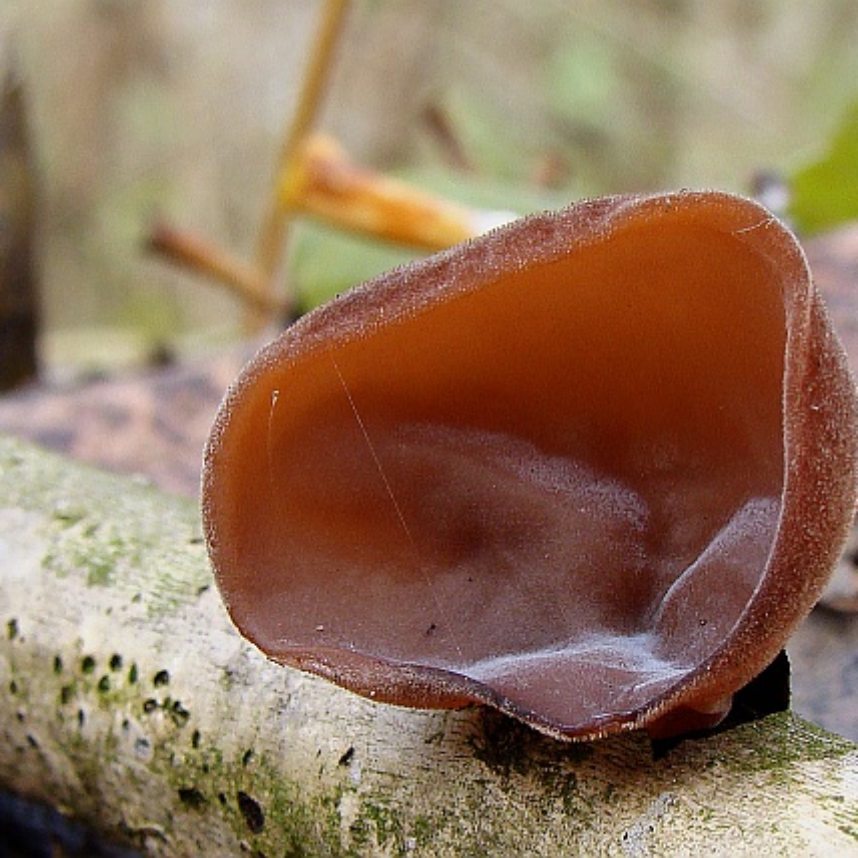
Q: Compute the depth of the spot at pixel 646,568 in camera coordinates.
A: 12.4 centimeters
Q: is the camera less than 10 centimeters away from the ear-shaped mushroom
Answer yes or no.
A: no
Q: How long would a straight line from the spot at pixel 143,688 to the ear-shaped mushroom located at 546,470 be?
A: 3.2 centimeters
